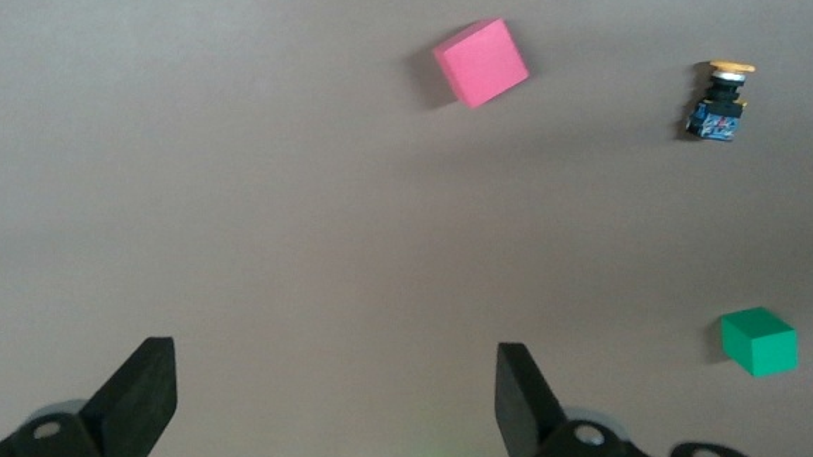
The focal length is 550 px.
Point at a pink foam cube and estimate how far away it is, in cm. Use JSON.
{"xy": [481, 61], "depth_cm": 48.9}
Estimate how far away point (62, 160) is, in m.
0.55
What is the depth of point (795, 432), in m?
0.68
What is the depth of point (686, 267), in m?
0.61
